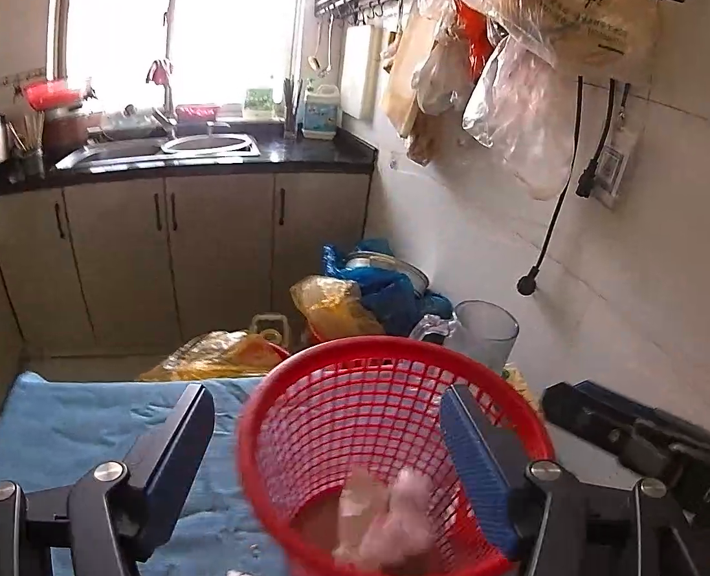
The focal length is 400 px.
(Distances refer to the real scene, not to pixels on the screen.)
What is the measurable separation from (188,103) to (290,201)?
0.77 meters

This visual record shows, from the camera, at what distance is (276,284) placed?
4.754 feet

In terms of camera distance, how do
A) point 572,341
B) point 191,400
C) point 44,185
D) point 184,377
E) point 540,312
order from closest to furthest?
1. point 191,400
2. point 572,341
3. point 540,312
4. point 184,377
5. point 44,185

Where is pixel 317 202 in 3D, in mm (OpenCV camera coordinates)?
(-127, -295, 1338)

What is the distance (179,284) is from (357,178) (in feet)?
2.41

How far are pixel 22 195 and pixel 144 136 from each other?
2.037 feet

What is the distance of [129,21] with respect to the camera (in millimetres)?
1244

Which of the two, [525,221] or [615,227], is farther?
[525,221]

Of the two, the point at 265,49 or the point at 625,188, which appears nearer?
the point at 625,188

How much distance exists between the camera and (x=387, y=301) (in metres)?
0.88

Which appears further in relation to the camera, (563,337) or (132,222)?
(132,222)

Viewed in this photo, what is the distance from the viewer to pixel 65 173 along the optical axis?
1.00 m

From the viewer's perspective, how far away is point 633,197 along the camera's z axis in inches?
17.43

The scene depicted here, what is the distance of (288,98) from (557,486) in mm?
1747

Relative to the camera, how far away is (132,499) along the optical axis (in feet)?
0.23

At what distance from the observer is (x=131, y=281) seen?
4.128 ft

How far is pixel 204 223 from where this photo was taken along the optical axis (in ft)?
4.08

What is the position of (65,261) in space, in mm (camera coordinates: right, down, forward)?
(-1019, -94, 1133)

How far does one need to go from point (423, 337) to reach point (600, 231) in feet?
1.07

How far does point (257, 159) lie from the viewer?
1.23m

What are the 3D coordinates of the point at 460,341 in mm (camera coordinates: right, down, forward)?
(115, 57, 419)

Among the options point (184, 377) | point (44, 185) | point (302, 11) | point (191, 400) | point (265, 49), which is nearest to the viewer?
point (191, 400)

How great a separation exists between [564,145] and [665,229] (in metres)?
0.21
